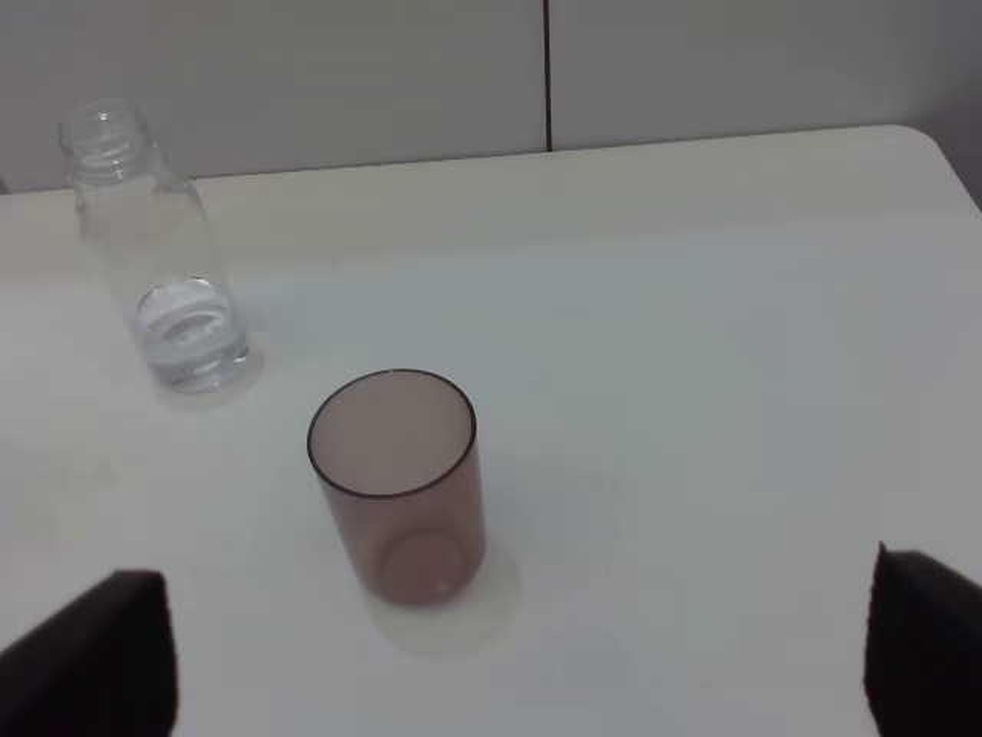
<question>If the bottle at (141, 215) is towed to the right on screen, is it being pulled toward the mauve cup at (393, 436)?</question>
<answer>yes</answer>
<question>Viewing this photo on a small screen that starts at the top and scrolls down, which of the bottle at (141, 215) or the mauve cup at (393, 436) comes into view first?</question>
<answer>the bottle</answer>
<question>If the bottle at (141, 215) were slid right in the camera's view with the gripper held still, would the two get closer?</question>
<answer>yes</answer>
